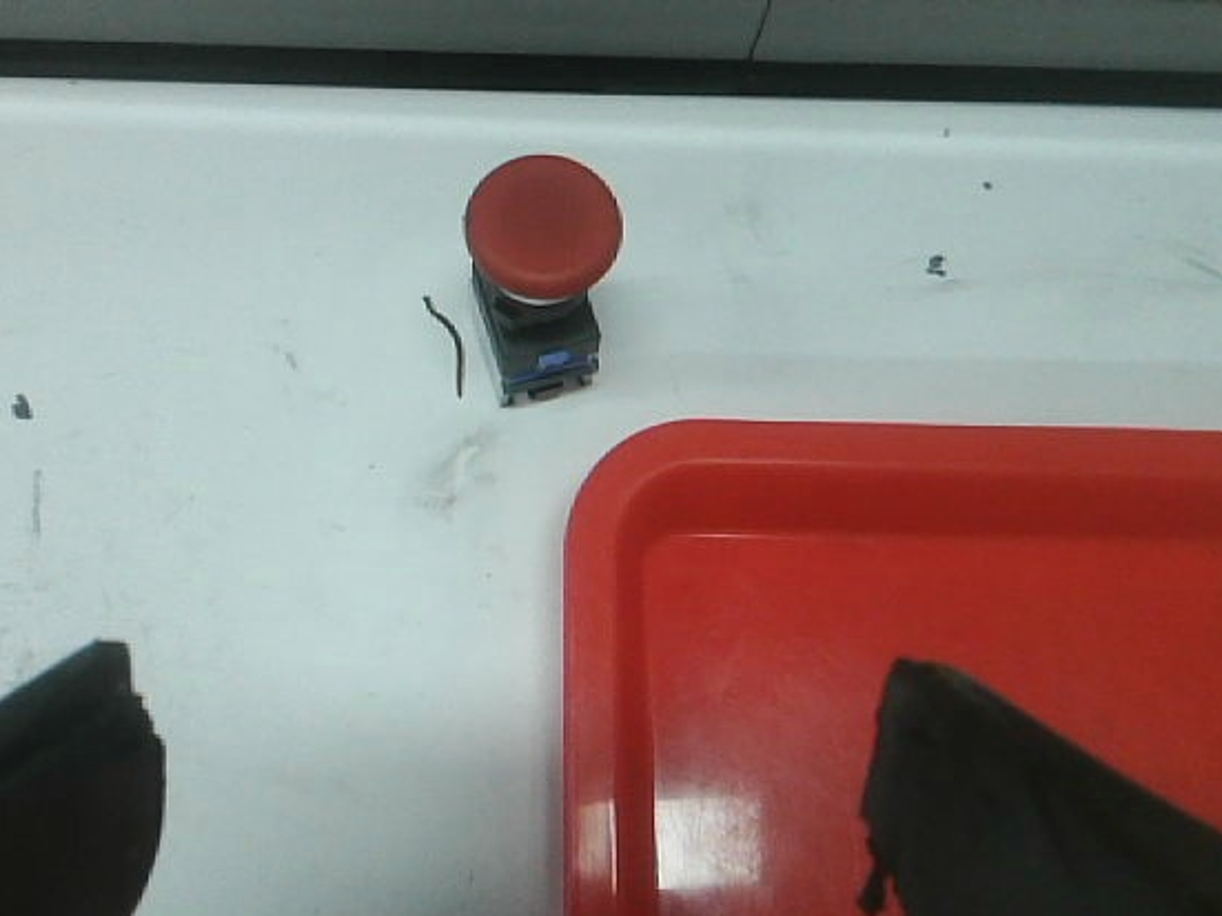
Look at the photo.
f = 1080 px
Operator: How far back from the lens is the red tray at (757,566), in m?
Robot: 0.309 m.
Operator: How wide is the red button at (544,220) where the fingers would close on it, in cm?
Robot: 3.7 cm.
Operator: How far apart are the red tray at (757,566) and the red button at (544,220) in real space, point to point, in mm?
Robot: 117 mm.
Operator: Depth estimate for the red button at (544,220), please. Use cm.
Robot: 26.1 cm.
